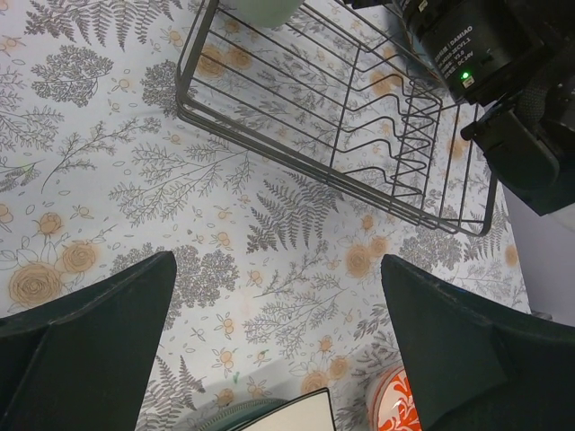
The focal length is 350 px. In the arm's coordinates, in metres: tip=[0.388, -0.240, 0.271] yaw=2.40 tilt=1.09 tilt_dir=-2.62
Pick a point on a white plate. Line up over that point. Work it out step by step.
White plate: pixel (287, 416)
Going straight down, the gripper lands at: (161, 263)
Gap right in the image: about 0.118 m
Gap up in the image: about -0.152 m
Image right, in the arm's axes = (cos(yaw), sin(yaw)) = (cos(2.40), sin(2.40)) = (-0.737, 0.675)
Image up, in the arm's axes = (-sin(yaw), cos(yaw)) = (-0.675, -0.737)
Move = gap right * image right + gap up * image up = 0.118 * (-0.737, 0.675) + (-0.152) * (-0.675, -0.737) = (0.016, 0.192) m
Target = tip + move = (0.388, -0.240) + (0.016, 0.192) = (0.404, -0.048) m
Distance to move = sqrt(0.016^2 + 0.192^2) = 0.193 m
Lined up to begin with (within 0.02 m)? 0.193 >= 0.02, so no
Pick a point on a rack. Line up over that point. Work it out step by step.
Rack: pixel (331, 117)
Going straight down, the gripper lands at: (161, 263)
Gap right in the image: about 0.211 m
Gap up in the image: about 0.197 m
Image right, in the arm's axes = (cos(yaw), sin(yaw)) = (cos(2.40), sin(2.40)) = (-0.737, 0.675)
Image up, in the arm's axes = (-sin(yaw), cos(yaw)) = (-0.675, -0.737)
Move = gap right * image right + gap up * image up = 0.211 * (-0.737, 0.675) + 0.197 * (-0.675, -0.737) = (-0.288, -0.003) m
Target = tip + move = (0.388, -0.240) + (-0.288, -0.003) = (0.100, -0.243) m
Distance to move = sqrt((-0.288)^2 + (-0.003)^2) = 0.288 m
Lined up to begin with (within 0.02 m)? 0.288 >= 0.02, so no
